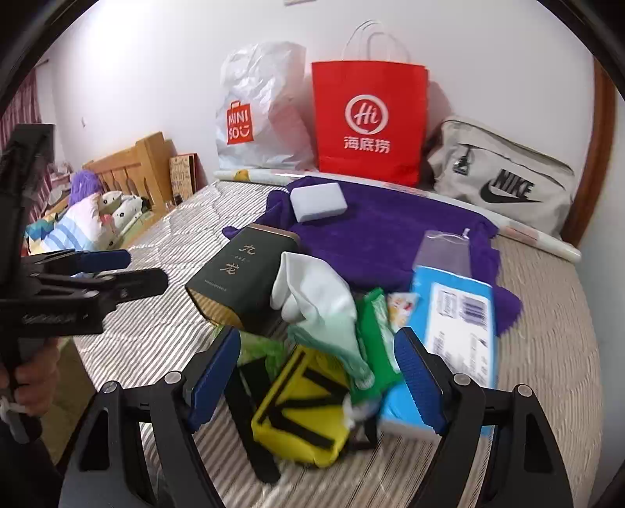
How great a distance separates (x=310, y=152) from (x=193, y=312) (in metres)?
0.436

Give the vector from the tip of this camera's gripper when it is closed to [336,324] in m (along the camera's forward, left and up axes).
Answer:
(0.064, -0.014, -0.011)

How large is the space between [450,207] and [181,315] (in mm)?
448

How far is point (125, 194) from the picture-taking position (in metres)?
1.034

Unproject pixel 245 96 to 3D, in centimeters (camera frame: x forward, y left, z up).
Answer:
(40.9, 15.7, 36.7)

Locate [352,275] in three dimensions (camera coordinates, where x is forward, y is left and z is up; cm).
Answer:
(27.4, -4.0, -1.1)

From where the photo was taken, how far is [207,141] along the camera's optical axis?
0.716 m

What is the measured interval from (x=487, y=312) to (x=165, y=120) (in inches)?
44.99

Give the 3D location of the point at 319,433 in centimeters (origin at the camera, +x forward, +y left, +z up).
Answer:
(15.9, -0.2, -13.4)

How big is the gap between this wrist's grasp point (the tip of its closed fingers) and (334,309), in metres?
0.093

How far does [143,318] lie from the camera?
26.4 centimetres

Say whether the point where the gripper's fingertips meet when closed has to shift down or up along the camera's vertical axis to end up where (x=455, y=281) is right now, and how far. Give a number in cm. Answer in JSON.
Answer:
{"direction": "up", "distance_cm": 2.1}

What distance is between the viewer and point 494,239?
1.165 feet

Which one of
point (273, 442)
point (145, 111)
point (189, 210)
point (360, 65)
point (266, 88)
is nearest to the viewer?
point (273, 442)

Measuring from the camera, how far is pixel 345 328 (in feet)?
0.620

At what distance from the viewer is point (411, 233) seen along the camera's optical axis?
36.2 cm

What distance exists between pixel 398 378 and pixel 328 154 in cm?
48.1

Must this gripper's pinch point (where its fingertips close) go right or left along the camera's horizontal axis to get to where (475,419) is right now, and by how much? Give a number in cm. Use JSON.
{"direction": "right", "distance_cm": 4.6}

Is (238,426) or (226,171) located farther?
(226,171)

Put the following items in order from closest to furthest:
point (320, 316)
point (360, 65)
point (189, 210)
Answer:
point (320, 316)
point (360, 65)
point (189, 210)

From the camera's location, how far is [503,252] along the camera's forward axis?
32.9 cm

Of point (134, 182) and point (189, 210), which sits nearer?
point (189, 210)

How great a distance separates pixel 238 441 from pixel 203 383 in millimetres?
154

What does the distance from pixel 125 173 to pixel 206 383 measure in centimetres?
141.6

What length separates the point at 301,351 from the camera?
0.668ft

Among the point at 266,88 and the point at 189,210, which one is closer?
the point at 266,88

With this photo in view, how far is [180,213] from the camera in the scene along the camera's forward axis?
0.465 metres
